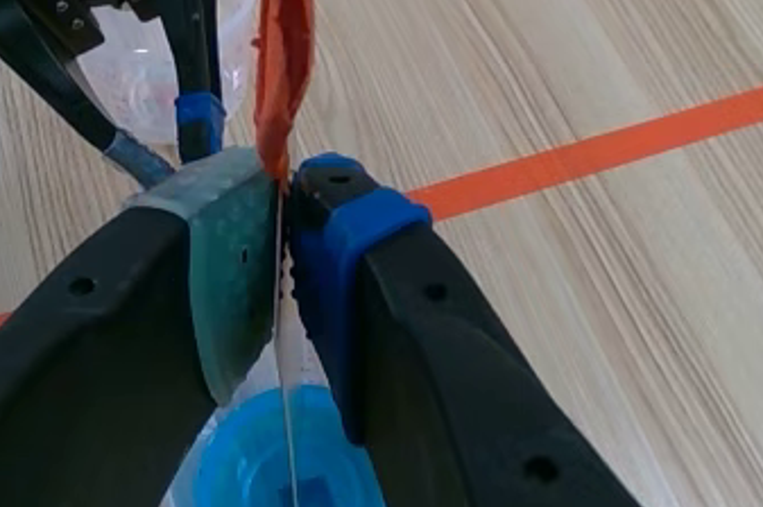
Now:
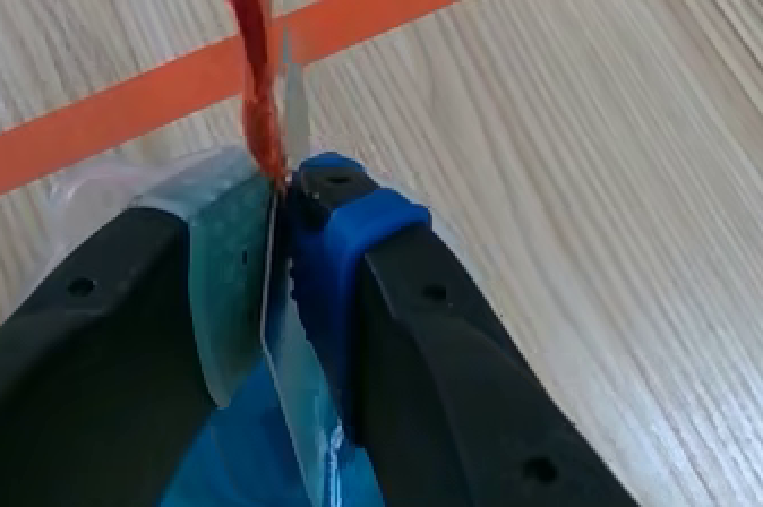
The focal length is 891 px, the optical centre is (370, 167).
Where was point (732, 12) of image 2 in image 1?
[601, 252]
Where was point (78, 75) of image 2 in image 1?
hidden
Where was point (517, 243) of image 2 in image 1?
hidden
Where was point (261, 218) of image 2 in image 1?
on the gripper
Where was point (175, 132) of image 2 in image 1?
hidden
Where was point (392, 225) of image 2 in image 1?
on the gripper
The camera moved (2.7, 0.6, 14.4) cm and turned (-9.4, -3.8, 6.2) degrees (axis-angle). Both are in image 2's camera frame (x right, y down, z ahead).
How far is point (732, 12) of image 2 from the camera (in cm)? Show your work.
In image 1: (601, 252)
Lens distortion: small
Without the rotation = (601, 252) rotated by (9.4, 3.8, -6.2) degrees = (665, 77)
Parallax in x = 665 − 732 = -67 px
Pixels from centre = 665 − 370 = 295 px
Depth = (focal length × move right − pixels from centre × move ahead) ÷ parallax = (891 × 2.7 − 295 × 14.4) ÷ (-67) = (2405.7 − 4248) ÷ (-67) = -1842.3 ÷ (-67) = 27.5 cm
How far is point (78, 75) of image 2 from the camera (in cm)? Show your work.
In image 1: hidden, so can't triangulate
Depth ≈ 28.3 cm
